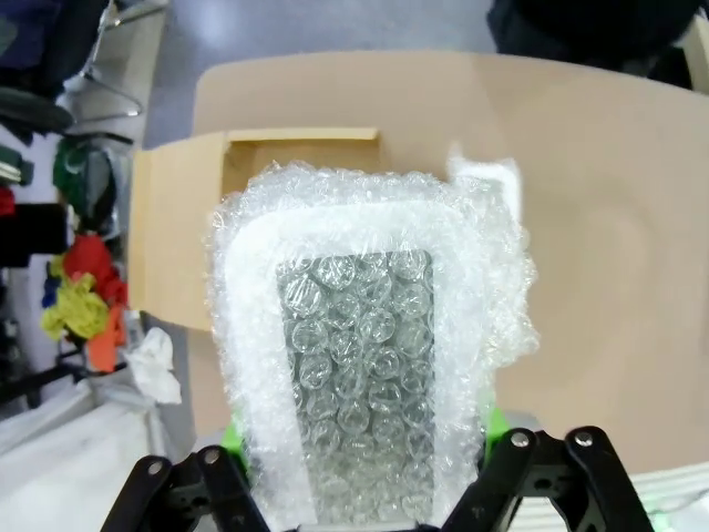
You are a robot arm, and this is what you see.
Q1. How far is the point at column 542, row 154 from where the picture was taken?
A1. Approximately 47 centimetres.

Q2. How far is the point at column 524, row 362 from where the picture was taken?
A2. Approximately 49 centimetres.

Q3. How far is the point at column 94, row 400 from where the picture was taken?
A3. Approximately 161 centimetres.

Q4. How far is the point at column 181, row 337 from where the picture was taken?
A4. Approximately 152 centimetres.

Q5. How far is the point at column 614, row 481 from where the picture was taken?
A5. Approximately 8 centimetres.

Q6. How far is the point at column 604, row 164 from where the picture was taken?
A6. Approximately 45 centimetres.

